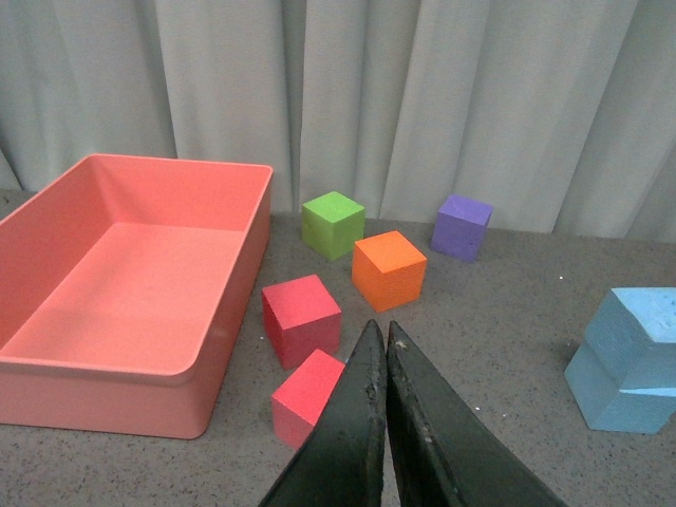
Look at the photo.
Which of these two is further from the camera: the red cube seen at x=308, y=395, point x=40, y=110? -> Farther: point x=40, y=110
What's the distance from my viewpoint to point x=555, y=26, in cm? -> About 48.4 centimetres.
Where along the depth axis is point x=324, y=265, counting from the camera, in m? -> Close to 0.552 metres.
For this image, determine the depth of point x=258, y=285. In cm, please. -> It's 51.2 centimetres away.
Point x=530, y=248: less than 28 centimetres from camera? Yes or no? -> No
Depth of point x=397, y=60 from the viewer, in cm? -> Roughly 54.0 centimetres.
